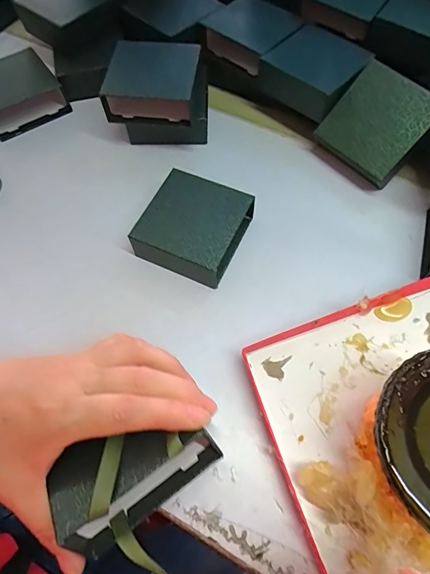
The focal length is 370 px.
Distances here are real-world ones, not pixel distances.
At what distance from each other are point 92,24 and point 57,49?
0.054 meters

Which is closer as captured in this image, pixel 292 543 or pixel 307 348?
pixel 292 543

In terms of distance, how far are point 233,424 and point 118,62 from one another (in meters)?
0.376

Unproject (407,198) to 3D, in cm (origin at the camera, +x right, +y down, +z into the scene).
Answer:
(20.9, -9.6, 40.2)

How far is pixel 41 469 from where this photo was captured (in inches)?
8.14

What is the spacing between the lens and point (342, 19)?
17.75 inches

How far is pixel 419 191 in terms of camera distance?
405 millimetres

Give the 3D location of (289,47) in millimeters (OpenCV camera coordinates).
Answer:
(82, -266, 413)

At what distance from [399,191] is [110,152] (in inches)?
12.82

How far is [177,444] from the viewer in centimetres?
21.0

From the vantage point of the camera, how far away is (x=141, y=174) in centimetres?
44.6

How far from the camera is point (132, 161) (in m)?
0.437

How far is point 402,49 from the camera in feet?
1.317

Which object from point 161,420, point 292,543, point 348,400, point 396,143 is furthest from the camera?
point 396,143

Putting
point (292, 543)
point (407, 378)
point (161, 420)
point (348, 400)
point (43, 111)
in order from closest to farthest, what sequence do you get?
point (161, 420) < point (407, 378) < point (292, 543) < point (348, 400) < point (43, 111)

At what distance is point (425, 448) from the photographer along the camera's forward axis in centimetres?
22.7

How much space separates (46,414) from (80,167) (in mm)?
313

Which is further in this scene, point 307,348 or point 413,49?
point 413,49

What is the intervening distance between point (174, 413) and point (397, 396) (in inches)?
5.50

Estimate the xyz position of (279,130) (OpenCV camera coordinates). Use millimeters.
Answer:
(78, -189, 449)

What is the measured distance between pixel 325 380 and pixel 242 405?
7.3 cm

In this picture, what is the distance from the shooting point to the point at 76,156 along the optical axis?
1.412 ft

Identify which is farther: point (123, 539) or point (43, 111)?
point (43, 111)
